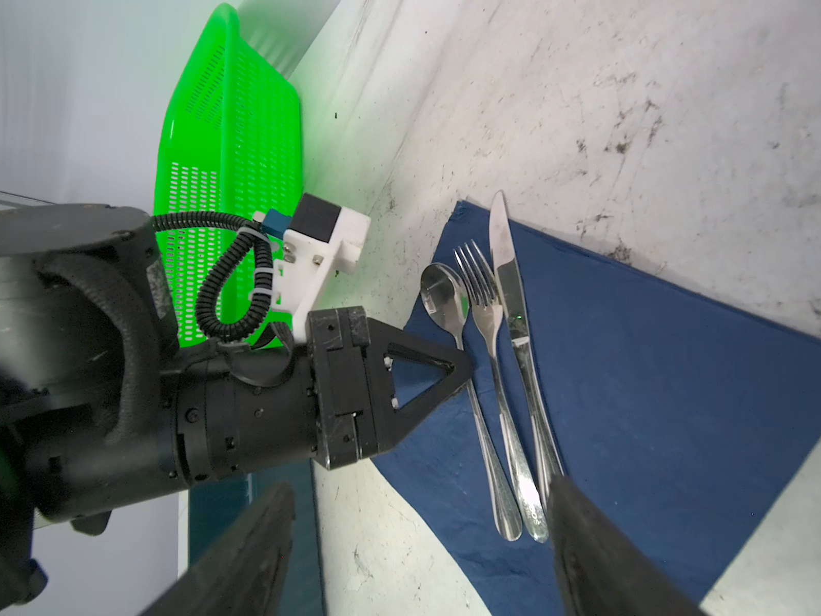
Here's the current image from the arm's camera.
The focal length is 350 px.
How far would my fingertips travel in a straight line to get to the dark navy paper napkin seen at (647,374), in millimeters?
132 millimeters.
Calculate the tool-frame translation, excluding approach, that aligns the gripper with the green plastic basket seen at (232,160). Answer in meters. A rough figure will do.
0.16 meters left, 0.05 meters up.
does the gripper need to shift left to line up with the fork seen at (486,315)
Nope.
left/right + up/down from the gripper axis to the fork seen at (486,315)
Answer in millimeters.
49 millimeters right, 23 millimeters down.
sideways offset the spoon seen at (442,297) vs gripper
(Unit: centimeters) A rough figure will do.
2 centimeters right.
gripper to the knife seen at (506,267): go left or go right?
Right.
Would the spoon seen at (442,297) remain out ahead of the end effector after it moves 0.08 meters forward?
Yep.
